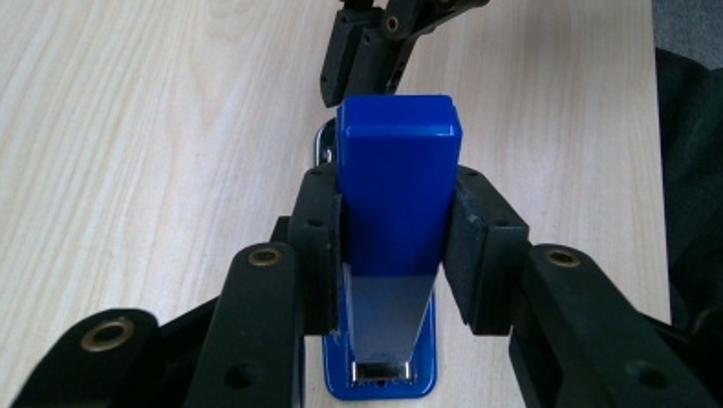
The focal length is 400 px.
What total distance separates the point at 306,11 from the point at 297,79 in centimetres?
4.7

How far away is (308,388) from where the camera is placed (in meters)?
0.18

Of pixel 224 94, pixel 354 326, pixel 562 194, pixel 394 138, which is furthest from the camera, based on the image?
pixel 224 94

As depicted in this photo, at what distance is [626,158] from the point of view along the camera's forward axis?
204mm

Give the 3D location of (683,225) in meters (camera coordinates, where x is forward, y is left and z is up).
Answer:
(0.220, -0.181, -0.012)

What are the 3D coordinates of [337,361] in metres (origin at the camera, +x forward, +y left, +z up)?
(0.172, 0.010, -0.068)

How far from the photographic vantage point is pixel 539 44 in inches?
8.84

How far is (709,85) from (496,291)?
255 mm

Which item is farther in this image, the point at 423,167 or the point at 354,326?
the point at 354,326

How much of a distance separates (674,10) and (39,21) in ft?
4.08

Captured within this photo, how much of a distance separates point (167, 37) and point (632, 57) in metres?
0.27

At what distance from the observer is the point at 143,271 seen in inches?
7.71

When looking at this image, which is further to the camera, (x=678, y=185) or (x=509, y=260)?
(x=678, y=185)

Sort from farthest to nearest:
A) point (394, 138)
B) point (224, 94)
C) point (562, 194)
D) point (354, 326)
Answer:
point (224, 94), point (562, 194), point (354, 326), point (394, 138)

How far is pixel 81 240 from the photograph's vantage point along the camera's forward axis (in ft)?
0.66

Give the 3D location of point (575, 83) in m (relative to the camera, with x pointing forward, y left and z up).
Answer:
(0.217, -0.119, 0.067)

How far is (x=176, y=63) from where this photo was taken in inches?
9.03

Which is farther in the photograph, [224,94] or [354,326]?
[224,94]

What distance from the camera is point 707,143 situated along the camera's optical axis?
0.741 feet

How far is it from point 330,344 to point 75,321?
124 millimetres

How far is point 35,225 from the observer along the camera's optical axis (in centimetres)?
20.4

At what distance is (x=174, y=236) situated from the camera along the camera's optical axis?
0.20m

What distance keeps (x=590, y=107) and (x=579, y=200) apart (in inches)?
2.16
